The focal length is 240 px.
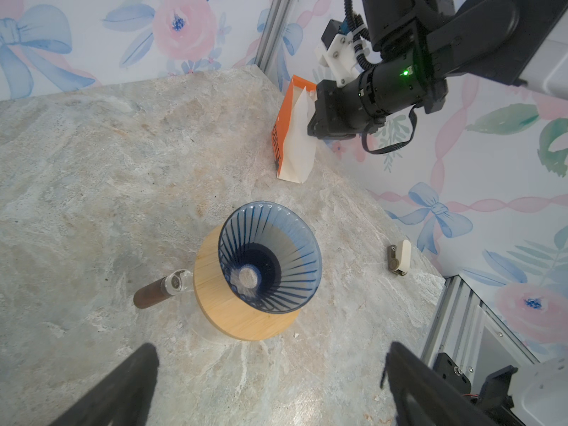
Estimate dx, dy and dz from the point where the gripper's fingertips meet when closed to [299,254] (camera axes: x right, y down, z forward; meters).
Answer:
(0.020, -0.013, 0.148)

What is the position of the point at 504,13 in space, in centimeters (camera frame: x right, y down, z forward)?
(15.6, -13.2, 18.0)

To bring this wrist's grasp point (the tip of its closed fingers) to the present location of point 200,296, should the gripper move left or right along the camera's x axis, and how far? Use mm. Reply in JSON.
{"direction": "left", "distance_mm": 71}

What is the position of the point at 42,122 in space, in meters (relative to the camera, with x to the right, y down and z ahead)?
(-0.364, -0.128, 0.343)

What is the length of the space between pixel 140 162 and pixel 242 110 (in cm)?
26.1

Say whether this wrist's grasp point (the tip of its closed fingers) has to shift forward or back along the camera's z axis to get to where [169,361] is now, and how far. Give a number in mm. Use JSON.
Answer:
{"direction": "forward", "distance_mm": 184}

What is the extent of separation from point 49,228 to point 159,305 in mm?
165

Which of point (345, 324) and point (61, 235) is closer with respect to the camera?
point (61, 235)

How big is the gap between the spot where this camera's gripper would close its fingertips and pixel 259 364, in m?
0.266

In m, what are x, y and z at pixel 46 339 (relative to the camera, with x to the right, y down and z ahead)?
(-0.254, 0.126, 0.239)

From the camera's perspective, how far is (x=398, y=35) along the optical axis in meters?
0.242

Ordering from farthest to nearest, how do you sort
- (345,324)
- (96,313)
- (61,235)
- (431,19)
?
(345,324)
(61,235)
(96,313)
(431,19)

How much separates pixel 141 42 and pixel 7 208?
33.9 cm

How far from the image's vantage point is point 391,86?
9.98 inches

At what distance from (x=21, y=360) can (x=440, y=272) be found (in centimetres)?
77.1

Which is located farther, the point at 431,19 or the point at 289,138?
the point at 289,138

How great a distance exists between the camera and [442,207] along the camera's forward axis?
1.823ft

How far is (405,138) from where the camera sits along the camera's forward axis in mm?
545

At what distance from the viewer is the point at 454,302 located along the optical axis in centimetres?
54.4

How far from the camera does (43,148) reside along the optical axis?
326 mm

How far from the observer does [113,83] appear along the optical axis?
0.446 m

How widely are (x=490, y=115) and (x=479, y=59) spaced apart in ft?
1.066

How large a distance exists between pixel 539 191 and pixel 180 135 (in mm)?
652

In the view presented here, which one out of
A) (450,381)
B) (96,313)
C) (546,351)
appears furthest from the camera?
(546,351)

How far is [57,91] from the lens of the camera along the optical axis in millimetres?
390

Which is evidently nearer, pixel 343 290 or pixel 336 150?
pixel 343 290

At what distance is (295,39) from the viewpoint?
61.5 centimetres
